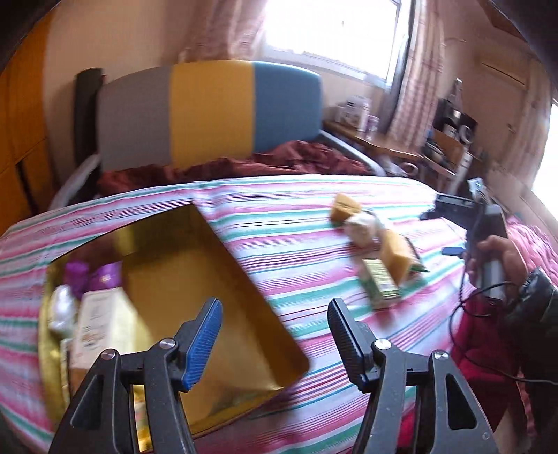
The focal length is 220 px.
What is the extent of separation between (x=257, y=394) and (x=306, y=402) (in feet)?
0.162

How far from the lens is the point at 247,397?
0.556 feet

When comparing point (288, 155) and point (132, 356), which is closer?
point (132, 356)

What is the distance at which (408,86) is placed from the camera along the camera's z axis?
1.080 metres

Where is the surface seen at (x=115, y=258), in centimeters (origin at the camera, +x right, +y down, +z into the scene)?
(-24.6, 2.4, 26.6)

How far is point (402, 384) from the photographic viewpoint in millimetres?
49

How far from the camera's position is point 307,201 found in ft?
1.473

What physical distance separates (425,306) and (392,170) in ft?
3.535

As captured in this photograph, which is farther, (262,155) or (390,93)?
(390,93)

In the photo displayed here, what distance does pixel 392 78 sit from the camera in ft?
3.756

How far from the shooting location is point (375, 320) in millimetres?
248

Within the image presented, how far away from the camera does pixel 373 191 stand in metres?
0.547

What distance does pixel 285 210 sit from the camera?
41.3cm

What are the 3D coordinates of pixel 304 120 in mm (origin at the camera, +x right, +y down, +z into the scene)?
(154, -620, 952)

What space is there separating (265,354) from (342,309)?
143mm

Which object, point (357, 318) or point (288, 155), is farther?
point (288, 155)

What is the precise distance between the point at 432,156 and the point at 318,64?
1.198m
